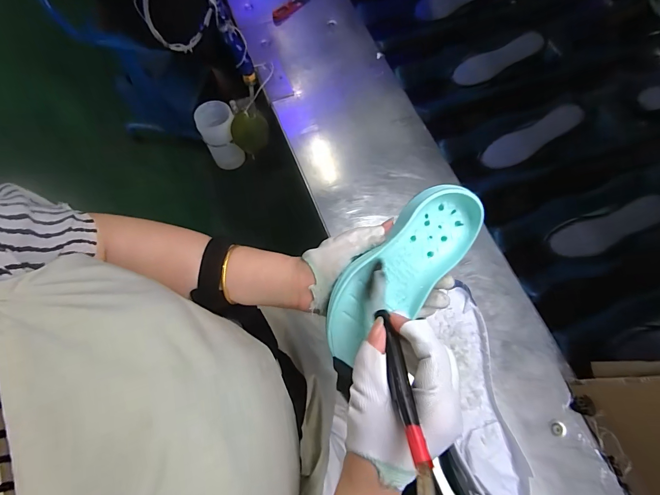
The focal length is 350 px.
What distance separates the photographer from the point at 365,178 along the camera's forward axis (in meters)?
0.564

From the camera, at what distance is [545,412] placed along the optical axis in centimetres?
44.6

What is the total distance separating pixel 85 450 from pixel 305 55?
66.5 cm

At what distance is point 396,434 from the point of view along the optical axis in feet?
0.766

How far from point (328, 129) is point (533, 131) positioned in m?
0.358

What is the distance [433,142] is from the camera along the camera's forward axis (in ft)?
1.921

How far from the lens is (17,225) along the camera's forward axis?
0.765ft

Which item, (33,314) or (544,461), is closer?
(33,314)

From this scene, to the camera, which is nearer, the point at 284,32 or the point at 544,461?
the point at 544,461

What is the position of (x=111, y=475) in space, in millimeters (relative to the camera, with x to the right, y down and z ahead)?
(-100, 105, 159)

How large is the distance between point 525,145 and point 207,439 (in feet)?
2.137

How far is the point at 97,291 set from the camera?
214 millimetres

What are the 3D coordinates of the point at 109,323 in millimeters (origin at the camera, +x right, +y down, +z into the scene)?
(-126, 44, 198)

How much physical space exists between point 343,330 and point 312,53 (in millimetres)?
547

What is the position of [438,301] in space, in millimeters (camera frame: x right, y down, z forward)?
(103, 51, 328)

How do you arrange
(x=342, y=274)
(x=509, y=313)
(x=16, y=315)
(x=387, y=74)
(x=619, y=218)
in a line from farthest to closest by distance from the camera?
(x=387, y=74) → (x=619, y=218) → (x=509, y=313) → (x=342, y=274) → (x=16, y=315)

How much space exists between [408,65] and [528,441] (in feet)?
2.191

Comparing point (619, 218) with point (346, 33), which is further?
point (346, 33)

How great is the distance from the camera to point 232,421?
228mm

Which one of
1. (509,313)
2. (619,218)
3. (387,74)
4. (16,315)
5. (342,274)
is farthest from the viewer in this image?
(387,74)

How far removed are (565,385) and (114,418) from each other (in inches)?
20.42

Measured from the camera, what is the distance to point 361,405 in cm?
24.5

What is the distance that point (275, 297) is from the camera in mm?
346
